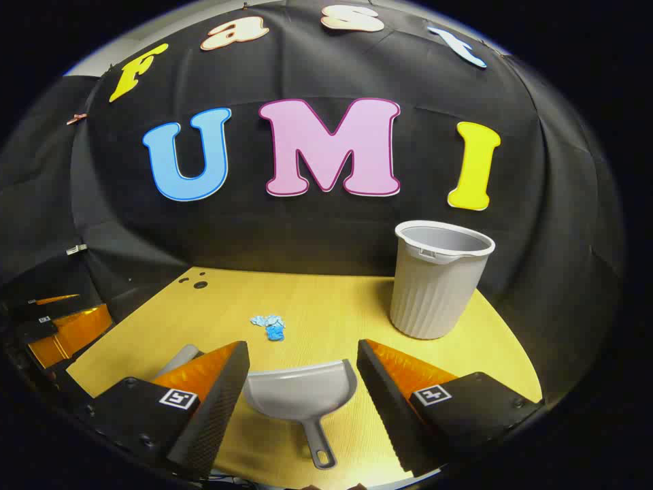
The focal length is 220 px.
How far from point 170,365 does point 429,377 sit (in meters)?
0.412

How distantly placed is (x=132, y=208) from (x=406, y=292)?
2.991 ft

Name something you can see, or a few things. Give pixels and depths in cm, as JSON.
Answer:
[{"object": "ribbed grey garbage bin", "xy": [438, 279], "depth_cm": 36.3}, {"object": "grey dustpan", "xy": [302, 393], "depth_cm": 29.0}]

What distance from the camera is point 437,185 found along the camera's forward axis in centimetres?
53.6

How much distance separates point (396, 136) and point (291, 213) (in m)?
0.371

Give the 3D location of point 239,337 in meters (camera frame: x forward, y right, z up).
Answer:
(0.418, -0.191, -0.238)

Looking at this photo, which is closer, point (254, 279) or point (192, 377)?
point (192, 377)

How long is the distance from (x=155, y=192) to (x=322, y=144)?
0.546 meters

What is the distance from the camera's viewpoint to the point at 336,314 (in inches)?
20.46

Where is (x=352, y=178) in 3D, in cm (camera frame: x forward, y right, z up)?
(53.2, 7.1, 19.2)

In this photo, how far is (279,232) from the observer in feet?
2.028

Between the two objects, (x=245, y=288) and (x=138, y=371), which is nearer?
(x=138, y=371)

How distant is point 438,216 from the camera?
0.581 m

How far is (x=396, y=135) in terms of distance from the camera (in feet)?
1.548

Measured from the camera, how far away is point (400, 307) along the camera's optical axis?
17.46 inches

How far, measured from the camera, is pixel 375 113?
0.438 m

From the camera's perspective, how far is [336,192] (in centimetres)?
55.3

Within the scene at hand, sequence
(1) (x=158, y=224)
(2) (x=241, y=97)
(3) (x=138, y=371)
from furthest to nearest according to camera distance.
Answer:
(1) (x=158, y=224)
(2) (x=241, y=97)
(3) (x=138, y=371)
